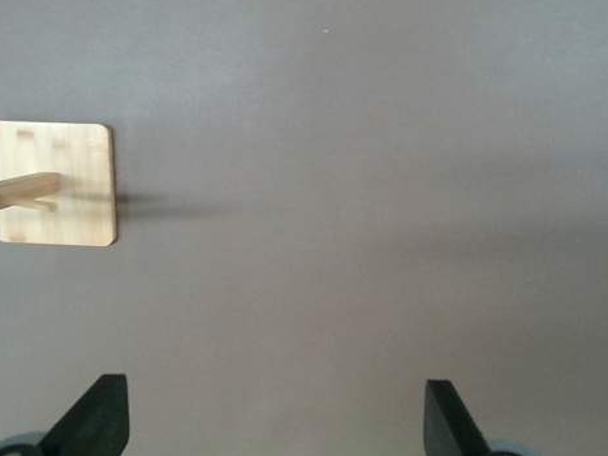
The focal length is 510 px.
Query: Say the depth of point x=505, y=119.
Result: Roughly 0.621 meters
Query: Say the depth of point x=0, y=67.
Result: Roughly 0.631 meters
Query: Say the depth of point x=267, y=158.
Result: Roughly 0.644 meters
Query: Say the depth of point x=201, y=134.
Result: Roughly 0.640 meters
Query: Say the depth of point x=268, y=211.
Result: Roughly 0.659 meters
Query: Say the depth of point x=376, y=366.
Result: Roughly 0.702 meters
